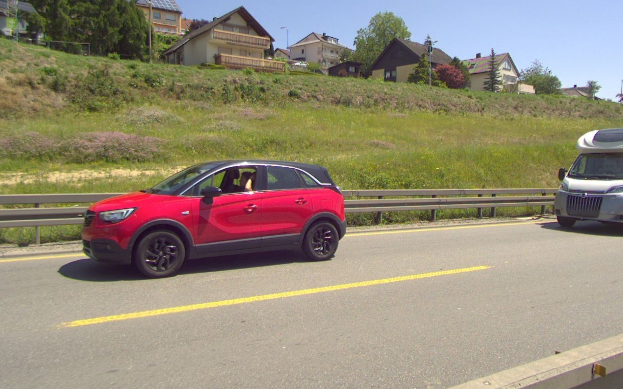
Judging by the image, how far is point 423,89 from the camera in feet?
161

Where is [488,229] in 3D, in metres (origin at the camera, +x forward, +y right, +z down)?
(11.20, 4.24, 0.81)

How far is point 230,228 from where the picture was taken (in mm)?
6707

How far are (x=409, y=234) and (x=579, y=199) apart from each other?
19.0ft

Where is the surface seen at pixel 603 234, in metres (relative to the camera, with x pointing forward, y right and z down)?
(10.83, 6.75, 0.88)

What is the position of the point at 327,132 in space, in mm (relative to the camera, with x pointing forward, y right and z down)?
(29281, 983, -3835)

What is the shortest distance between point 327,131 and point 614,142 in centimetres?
1854

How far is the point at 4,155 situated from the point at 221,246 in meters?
13.9

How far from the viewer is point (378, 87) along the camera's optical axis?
45.9 meters

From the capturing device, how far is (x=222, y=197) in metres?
6.60

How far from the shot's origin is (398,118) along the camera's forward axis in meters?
38.4

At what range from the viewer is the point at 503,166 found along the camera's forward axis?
2263 cm

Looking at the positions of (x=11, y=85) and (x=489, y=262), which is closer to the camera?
(x=489, y=262)

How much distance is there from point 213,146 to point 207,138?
0.48 m

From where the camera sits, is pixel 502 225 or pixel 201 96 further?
pixel 201 96

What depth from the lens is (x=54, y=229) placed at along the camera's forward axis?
28.4 ft

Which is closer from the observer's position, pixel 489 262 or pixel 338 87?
pixel 489 262

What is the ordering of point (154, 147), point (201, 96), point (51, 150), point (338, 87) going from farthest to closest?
1. point (338, 87)
2. point (201, 96)
3. point (154, 147)
4. point (51, 150)

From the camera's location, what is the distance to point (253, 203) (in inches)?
269

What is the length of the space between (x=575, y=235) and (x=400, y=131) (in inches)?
868

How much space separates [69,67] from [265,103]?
14.5 metres

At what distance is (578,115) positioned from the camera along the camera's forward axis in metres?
55.4

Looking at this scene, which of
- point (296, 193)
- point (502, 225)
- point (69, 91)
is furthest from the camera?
point (69, 91)
